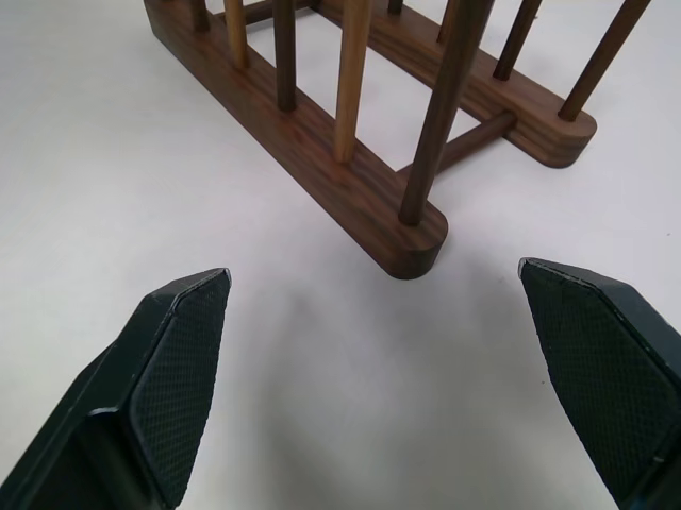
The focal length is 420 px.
Input: Quick one: the spot at pixel (351, 260) nearer the lens than the spot at pixel (350, 46)? Return a boolean.
Output: false
Input: Quick one: depth of the spot at pixel (100, 232), in mm?
Output: 158 mm
Input: Compared with the spot at pixel (260, 243), is the spot at pixel (200, 97) farther from the camera? Return a boolean.
Output: true
Input: Tell which is farther away: the spot at pixel (345, 158) or the spot at pixel (44, 373).
Output: the spot at pixel (345, 158)
Input: If you measured straight from the spot at pixel (100, 232) to the spot at pixel (200, 97) with a ruler, what would you get, in mm?
Output: 94 mm
